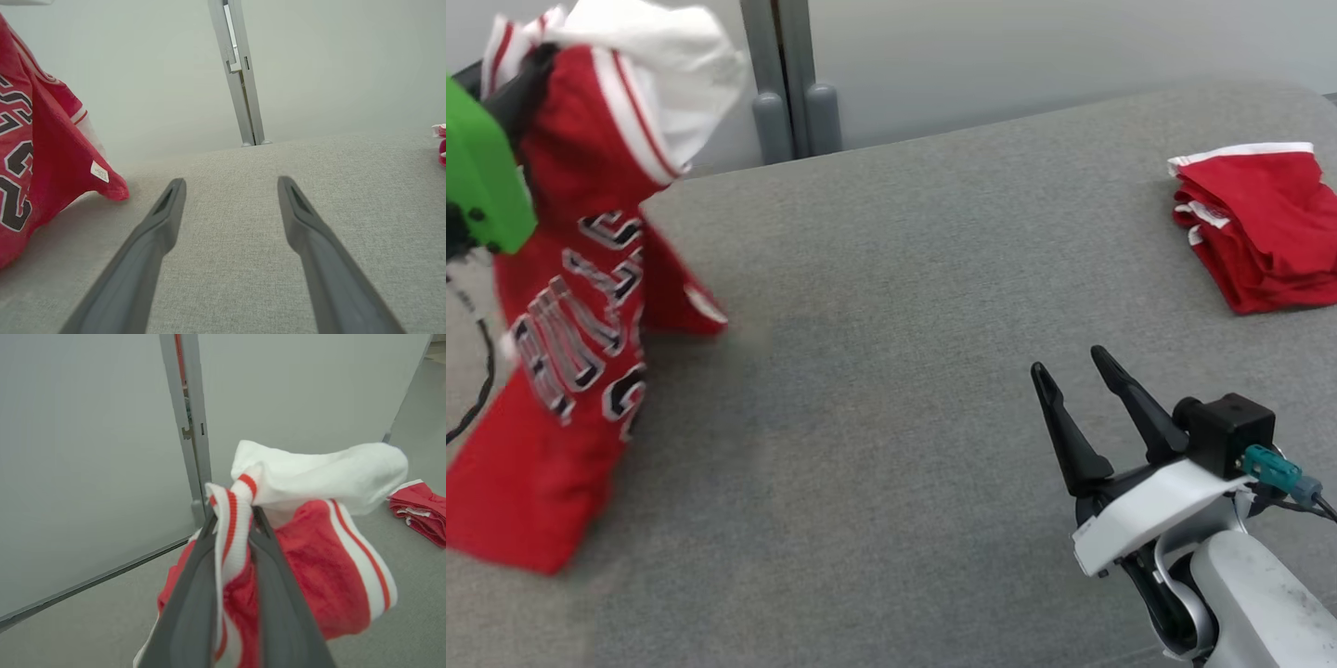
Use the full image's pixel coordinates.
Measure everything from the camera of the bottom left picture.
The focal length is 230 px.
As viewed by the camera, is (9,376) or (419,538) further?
(419,538)

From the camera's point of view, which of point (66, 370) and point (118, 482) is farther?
point (118, 482)

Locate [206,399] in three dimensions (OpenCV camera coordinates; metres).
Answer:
(-0.042, -0.258, 0.567)

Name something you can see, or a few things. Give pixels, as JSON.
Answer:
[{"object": "garment", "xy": [327, 575]}]

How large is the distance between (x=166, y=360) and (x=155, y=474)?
282 mm

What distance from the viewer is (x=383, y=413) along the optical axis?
94.8 cm

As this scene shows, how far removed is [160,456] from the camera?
60.3 centimetres

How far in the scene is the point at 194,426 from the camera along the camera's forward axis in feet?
1.962

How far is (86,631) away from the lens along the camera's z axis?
367 millimetres

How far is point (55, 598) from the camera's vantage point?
0.709 metres

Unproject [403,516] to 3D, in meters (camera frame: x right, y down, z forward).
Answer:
(0.419, 0.037, 0.508)

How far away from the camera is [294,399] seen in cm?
68.7

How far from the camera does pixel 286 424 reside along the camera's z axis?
0.734 meters

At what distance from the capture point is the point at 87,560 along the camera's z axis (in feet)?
2.261

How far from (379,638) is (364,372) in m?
0.822

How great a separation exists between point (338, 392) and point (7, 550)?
1.073 meters

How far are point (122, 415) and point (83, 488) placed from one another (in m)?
0.206

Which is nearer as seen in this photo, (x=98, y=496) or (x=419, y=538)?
(x=419, y=538)
